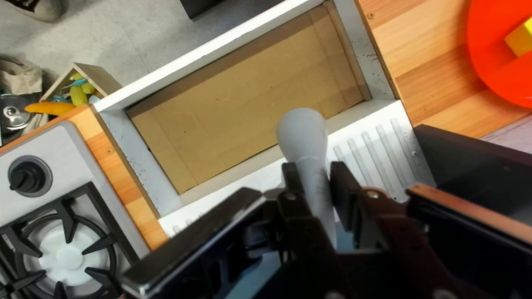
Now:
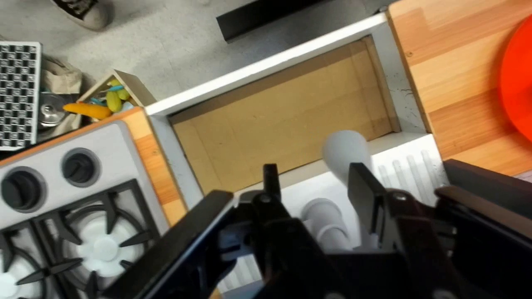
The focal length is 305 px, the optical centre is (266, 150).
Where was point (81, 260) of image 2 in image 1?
[45, 271]
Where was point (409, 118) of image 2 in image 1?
[377, 84]
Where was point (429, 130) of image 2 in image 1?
[398, 96]
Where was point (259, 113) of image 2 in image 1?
[222, 95]
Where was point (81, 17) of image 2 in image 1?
[31, 9]
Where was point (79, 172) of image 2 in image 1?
[28, 182]
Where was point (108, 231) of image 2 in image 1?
[68, 240]
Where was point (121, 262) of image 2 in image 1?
[86, 270]
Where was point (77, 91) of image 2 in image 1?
[39, 89]
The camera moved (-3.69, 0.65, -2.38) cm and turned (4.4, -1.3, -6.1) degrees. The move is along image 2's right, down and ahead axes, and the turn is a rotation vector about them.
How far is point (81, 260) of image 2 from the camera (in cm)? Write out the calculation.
Match in image 1: (45, 271)
Lens distortion: small
With the camera's turn undone = (45, 271) rotated by (-4.4, 1.3, 6.1) degrees = (36, 272)
Parallax in x = 36 − 81 = -45 px
Pixels from centre = 36 − 266 = -230 px
Depth = (focal length × move right − pixels from centre × move ahead) / parallax = (305 × (-3.69) − (-230) × (-2.38)) / (-45) = (-1125.45 − 547.4) / (-45) = -1672.85 / (-45) = 37.2 cm
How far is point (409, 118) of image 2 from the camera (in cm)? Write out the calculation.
Match in image 1: (377, 84)
Lens distortion: small
With the camera's turn undone = (377, 84) rotated by (-4.4, 1.3, 6.1) degrees = (389, 120)
Parallax in x = 389 − 409 = -20 px
Pixels from centre = 389 − 266 = 123 px
Depth = (focal length × move right − pixels from centre × move ahead) / parallax = (305 × (-3.69) − 123 × (-2.38)) / (-20) = (-1125.45 − (-292.74)) / (-20) = -832.71 / (-20) = 41.6 cm
